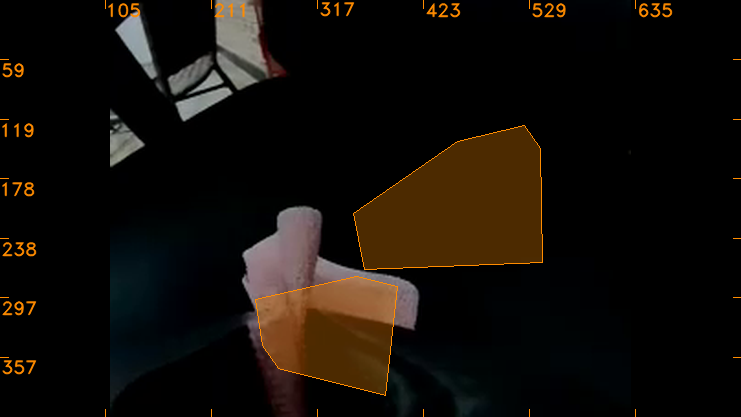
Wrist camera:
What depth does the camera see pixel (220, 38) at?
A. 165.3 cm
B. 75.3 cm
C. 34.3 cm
A. 165.3 cm
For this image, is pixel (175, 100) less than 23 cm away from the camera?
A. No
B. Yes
A. No
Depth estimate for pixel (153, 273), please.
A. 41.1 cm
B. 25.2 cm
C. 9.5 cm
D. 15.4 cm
D. 15.4 cm
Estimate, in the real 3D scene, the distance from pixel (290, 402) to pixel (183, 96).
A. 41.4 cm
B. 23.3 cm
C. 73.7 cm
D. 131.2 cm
C. 73.7 cm
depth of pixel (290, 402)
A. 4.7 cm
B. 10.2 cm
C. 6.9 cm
B. 10.2 cm
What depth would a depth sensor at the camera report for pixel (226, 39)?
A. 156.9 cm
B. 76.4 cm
A. 156.9 cm
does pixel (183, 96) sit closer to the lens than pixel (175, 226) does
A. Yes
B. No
B. No
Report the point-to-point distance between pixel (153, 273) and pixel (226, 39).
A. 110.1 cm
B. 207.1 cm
B. 207.1 cm
